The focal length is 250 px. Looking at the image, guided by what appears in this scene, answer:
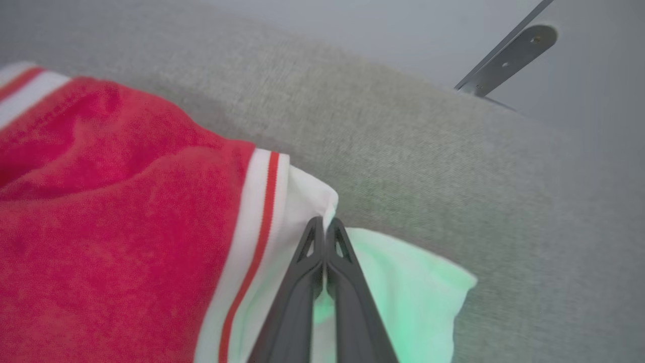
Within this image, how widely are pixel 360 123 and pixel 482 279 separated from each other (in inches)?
4.42

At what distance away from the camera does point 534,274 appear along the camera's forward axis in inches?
5.66

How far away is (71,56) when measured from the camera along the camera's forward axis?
130 millimetres

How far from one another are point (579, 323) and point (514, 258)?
60 millimetres

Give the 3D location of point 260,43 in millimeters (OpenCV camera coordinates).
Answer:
(-37, -85, 156)

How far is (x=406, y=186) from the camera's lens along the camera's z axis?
0.143 meters

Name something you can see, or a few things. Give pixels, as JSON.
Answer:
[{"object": "metal bracket", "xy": [508, 57]}]

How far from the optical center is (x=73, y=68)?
0.128 m

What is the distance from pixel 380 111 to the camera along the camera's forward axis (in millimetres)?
155

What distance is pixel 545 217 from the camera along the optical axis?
0.508 feet

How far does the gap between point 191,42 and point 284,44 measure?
0.181 ft

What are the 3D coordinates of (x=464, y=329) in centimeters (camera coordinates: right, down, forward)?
(7.6, 8.0, 12.9)

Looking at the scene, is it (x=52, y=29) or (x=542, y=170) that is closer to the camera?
(x=52, y=29)

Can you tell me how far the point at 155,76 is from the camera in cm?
13.5

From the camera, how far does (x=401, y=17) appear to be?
30.6cm

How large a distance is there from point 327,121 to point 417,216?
7.4cm
